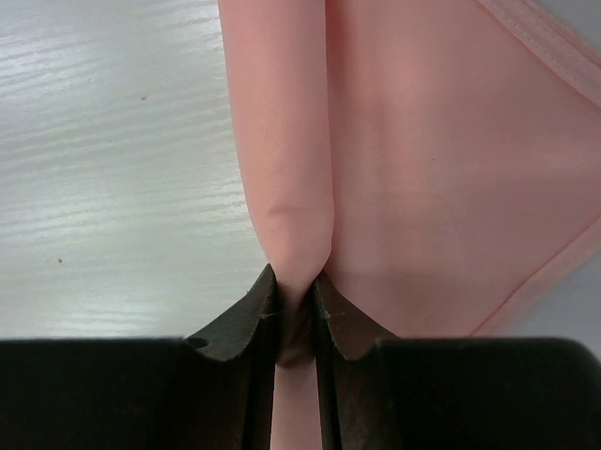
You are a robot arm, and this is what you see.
Figure out whether pixel (x=283, y=44) or pixel (x=335, y=343) is nearer the camera.
pixel (x=335, y=343)
how far is it pixel (x=381, y=67) to pixel (x=514, y=80)
4.3 cm
What depth would a depth sensor at the camera report for pixel (x=346, y=203)?
14.4 cm
Taking depth into account, what's the distance between pixel (x=283, y=44) and pixel (x=257, y=120)?
2.5 cm
Quick one: depth of pixel (x=514, y=80)?
11.9 cm
Is pixel (x=257, y=120) located more distant from the camera compared to pixel (x=124, y=320)?
no
If I'm looking through this camera, how far away is pixel (x=381, y=67)?
12.7 cm
